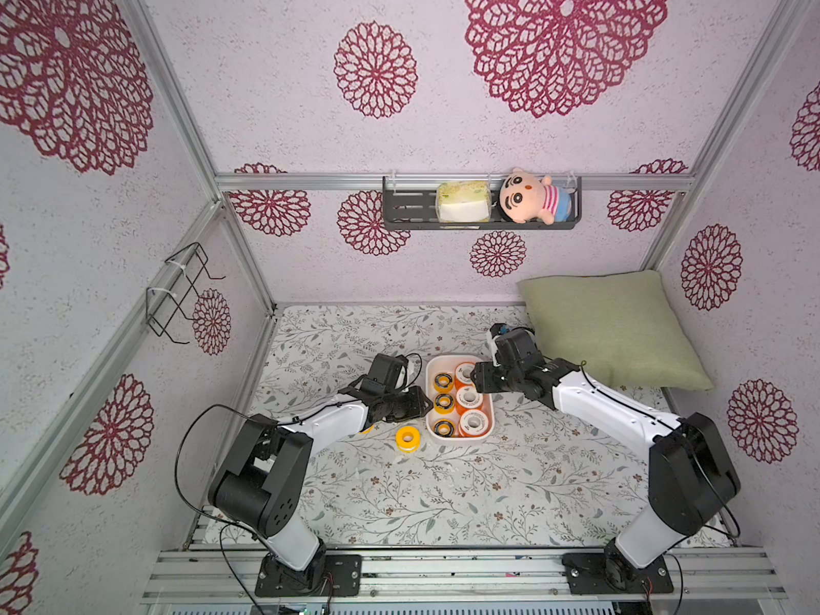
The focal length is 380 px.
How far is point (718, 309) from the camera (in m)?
0.915
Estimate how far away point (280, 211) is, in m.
1.027
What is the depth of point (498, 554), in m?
0.788
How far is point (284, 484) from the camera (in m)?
0.460
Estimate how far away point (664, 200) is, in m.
1.028
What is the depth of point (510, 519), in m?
0.828
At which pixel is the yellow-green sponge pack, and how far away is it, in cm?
(457, 202), 92.4 cm
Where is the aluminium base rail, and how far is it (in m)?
(708, 571), 0.773 m
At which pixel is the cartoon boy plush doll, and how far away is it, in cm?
(523, 197), 85.9 cm
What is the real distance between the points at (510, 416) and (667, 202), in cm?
71.6
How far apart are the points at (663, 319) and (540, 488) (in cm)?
56.2
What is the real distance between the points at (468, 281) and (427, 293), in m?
0.143
